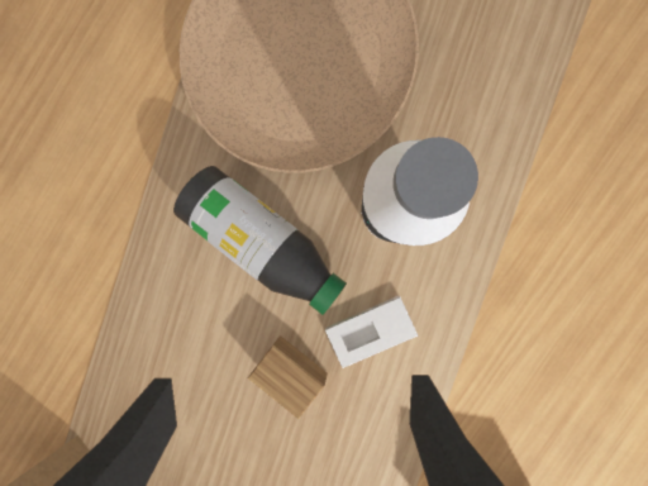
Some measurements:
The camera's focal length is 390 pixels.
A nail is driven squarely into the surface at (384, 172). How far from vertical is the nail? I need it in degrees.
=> ~68°
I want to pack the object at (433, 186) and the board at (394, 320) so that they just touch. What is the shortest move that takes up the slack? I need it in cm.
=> ~4 centimetres
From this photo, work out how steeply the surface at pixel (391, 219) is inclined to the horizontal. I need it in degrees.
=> ~68°
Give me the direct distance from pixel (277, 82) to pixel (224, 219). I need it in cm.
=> ~12 centimetres
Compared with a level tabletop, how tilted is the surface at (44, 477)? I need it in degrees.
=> ~90°
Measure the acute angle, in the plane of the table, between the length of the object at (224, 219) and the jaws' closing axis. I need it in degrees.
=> ~38°
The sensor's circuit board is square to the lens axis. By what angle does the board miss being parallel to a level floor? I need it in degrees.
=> ~5°
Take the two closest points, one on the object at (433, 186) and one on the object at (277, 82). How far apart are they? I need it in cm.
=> ~2 centimetres
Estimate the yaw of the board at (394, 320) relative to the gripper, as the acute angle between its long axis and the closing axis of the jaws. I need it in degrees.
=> ~24°
